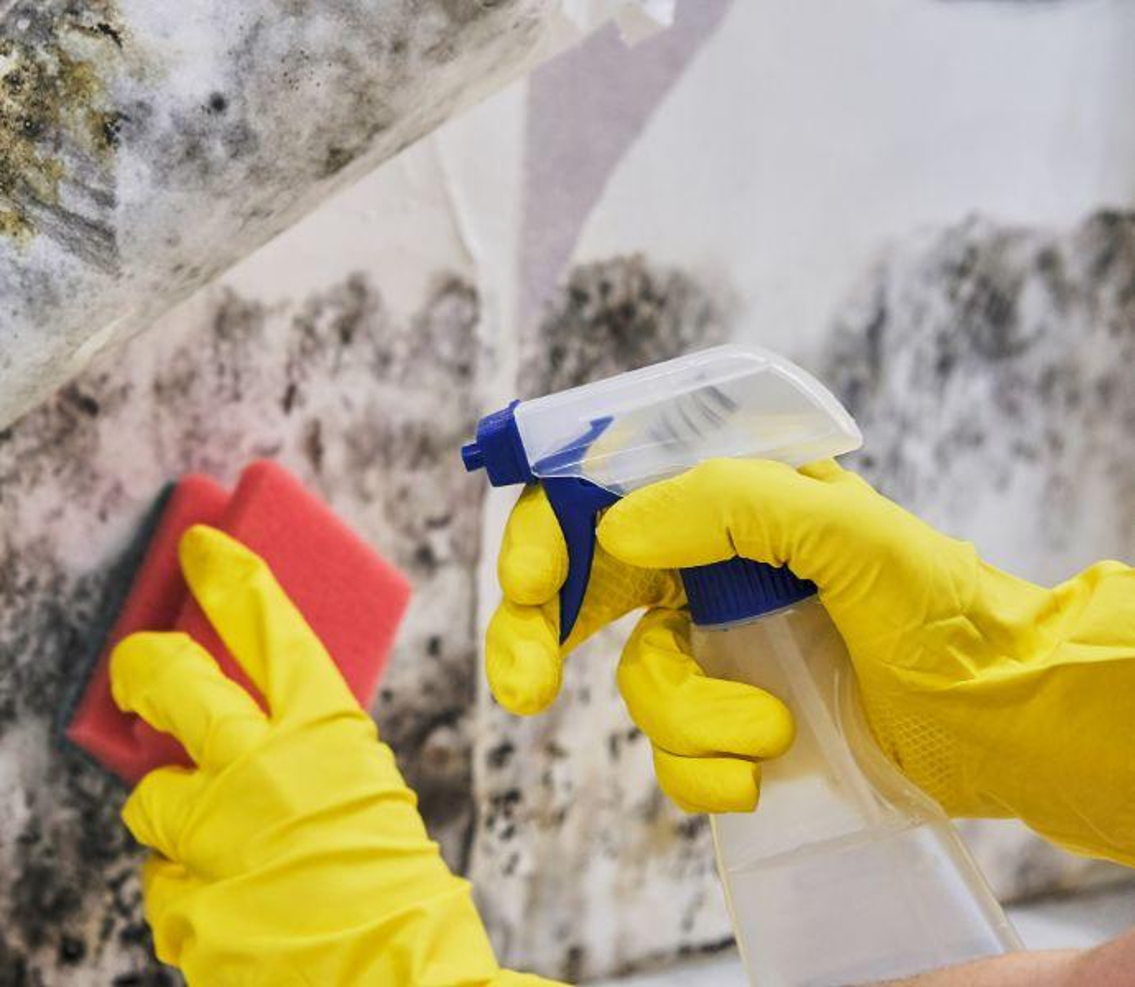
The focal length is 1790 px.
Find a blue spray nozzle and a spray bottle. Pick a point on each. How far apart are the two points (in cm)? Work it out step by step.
Blue spray nozzle: at (657, 448), depth: about 48.5 cm
Spray bottle: at (773, 637), depth: about 49.7 cm
Gap in the image plane: about 6.2 cm
Depth gap = 49.7 - 48.5 = 1.2 cm
Straight-line distance = sqrt(gap in the image plane^2 + depth gap^2) = sqrt(6.2^2 + 1.2^2) = 6.3 cm
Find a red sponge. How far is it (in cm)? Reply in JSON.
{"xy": [303, 574], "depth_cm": 63.2}
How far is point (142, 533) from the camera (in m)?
0.634
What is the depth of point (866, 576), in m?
0.477
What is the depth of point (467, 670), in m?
0.714
